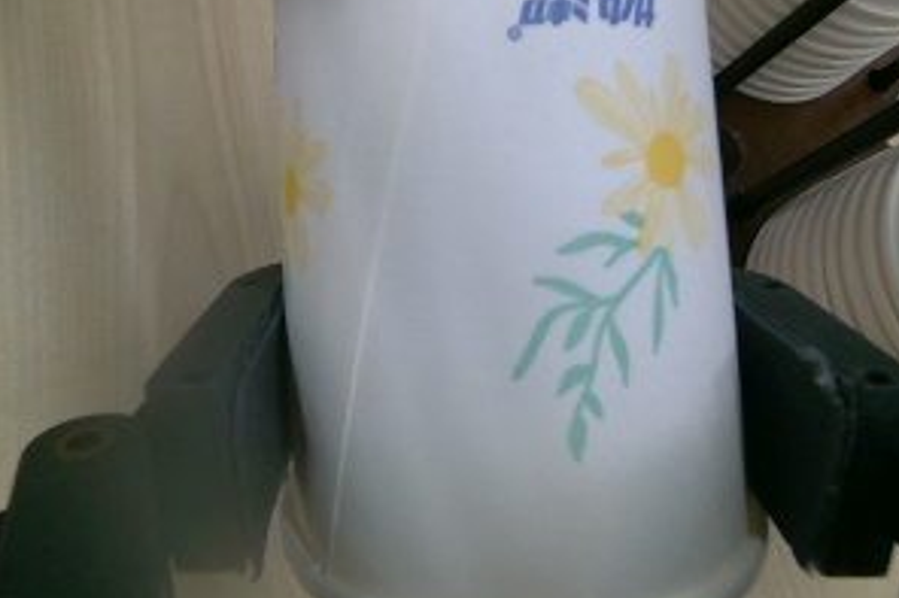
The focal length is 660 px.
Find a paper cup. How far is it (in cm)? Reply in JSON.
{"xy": [499, 280], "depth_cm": 5.4}
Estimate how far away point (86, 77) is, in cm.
18.3
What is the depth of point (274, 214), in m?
0.183
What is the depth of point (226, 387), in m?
0.060
